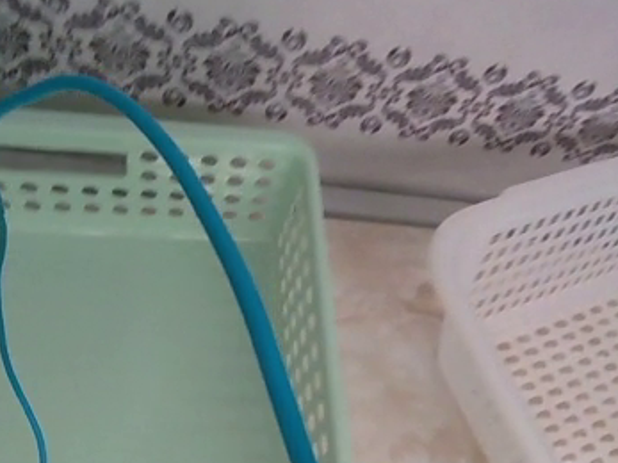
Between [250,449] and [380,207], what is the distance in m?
0.195

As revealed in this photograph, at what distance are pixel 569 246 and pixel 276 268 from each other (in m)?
0.171

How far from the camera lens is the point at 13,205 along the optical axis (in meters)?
0.382

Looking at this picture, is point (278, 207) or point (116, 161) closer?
point (116, 161)

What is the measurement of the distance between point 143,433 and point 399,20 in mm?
252

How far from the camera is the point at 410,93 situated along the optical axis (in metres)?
0.422

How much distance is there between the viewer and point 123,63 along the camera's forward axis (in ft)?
1.317

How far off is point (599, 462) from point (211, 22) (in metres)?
0.329

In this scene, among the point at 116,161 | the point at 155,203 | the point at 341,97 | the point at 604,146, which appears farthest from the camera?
the point at 604,146

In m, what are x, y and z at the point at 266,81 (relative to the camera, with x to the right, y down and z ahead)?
(-0.024, -0.085, 0.414)

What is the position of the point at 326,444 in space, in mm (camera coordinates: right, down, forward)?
(8, 93, 299)

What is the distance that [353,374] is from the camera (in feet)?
1.298

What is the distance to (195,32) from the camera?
1.265 ft

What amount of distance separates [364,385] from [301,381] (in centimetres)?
6.3

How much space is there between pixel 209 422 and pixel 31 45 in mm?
220

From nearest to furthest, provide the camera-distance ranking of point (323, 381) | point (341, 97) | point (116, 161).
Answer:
1. point (323, 381)
2. point (116, 161)
3. point (341, 97)

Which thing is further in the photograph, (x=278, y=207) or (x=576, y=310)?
(x=576, y=310)

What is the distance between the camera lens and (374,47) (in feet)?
1.294

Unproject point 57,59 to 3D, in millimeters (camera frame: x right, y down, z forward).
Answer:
(-135, -92, 399)

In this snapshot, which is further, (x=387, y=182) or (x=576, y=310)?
(x=387, y=182)

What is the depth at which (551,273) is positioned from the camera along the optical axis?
0.414 m

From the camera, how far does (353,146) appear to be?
463 mm

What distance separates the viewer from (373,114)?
0.438 metres
